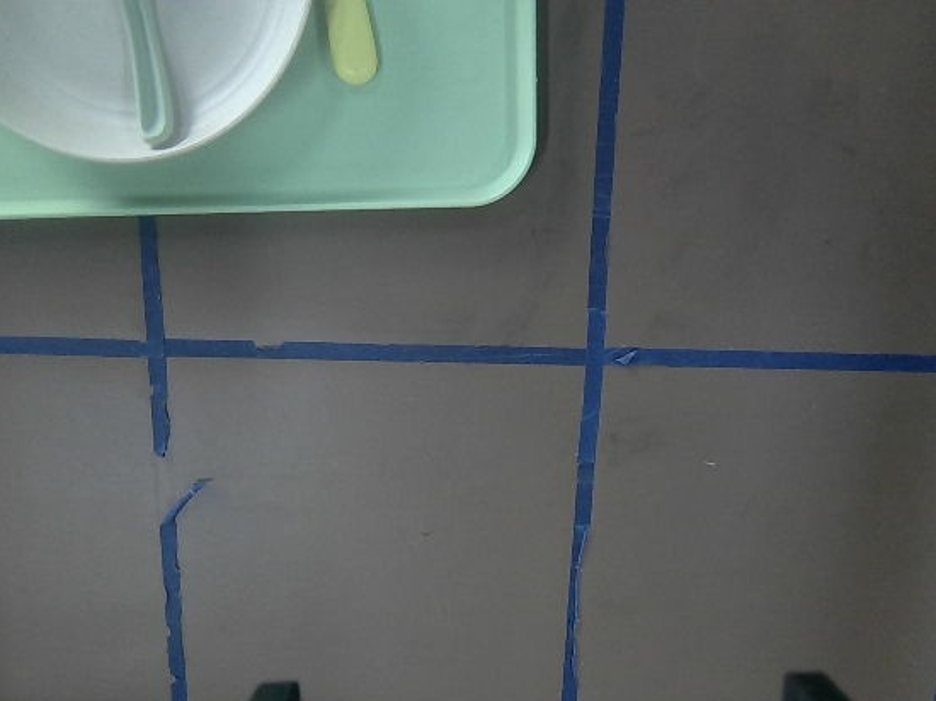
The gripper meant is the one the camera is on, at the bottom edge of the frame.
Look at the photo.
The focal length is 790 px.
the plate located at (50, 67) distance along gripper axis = 25.5 centimetres
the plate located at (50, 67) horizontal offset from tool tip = 22.9 centimetres left
